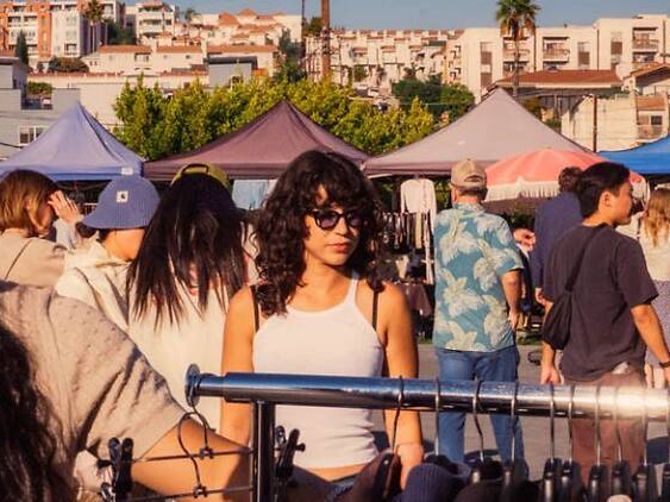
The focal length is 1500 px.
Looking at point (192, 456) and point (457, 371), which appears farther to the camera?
point (457, 371)

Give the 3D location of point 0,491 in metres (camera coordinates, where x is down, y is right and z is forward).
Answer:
(0.26, -0.36, 1.62)

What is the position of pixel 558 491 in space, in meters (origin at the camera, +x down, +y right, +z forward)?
(0.39, 0.37, 2.45)

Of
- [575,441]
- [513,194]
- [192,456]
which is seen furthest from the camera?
[513,194]

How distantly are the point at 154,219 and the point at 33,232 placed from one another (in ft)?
5.78

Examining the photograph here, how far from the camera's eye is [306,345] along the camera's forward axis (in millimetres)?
4132

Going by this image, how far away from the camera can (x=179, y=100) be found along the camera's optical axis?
2280 inches

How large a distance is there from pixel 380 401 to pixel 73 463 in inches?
35.4

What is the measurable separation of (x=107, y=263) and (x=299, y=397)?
2.67m

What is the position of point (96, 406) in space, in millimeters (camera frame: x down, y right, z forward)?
(210, -322, 2025)

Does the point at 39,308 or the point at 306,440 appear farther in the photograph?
the point at 306,440

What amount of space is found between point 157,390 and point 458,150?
55.2 ft

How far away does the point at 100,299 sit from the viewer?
16.2 ft

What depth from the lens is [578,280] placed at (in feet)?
22.6

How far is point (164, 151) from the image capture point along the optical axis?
56822 millimetres

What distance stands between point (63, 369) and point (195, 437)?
1.22 ft

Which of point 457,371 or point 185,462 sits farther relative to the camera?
point 457,371

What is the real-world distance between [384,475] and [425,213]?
17937 millimetres

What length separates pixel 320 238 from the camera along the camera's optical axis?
4359mm

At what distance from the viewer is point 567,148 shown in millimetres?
18620

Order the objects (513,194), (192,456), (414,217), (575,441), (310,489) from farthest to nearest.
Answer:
(414,217)
(513,194)
(575,441)
(310,489)
(192,456)

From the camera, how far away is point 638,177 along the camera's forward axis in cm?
1779

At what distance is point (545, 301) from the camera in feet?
24.8
